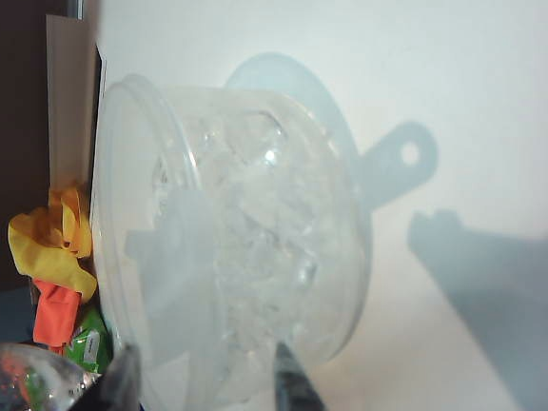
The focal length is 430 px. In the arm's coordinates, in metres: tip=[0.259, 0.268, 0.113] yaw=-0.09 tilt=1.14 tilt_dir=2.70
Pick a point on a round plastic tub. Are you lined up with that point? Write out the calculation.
Round plastic tub: pixel (231, 246)
Where the gripper would land if lowered vertically: (477, 279)
Gap right in the image ≈ -0.049 m
Gap up in the image ≈ 0.002 m
Image right, in the arm's axes = (cos(yaw), sin(yaw)) = (cos(-0.09), sin(-0.09)) = (0.996, -0.090)
Image up, in the arm's axes = (-sin(yaw), cos(yaw)) = (0.090, 0.996)
Move = gap right · image right + gap up · image up = -0.049 · (0.996, -0.090) + 0.002 · (0.090, 0.996) = (-0.049, 0.006) m
Goal = tip + move = (0.259, 0.268) + (-0.049, 0.006) = (0.210, 0.274) m
Length of the move = √((-0.049)² + 0.006²) = 0.049 m
Lined up (within 0.02 m)? 0.049 ≥ 0.02, so no
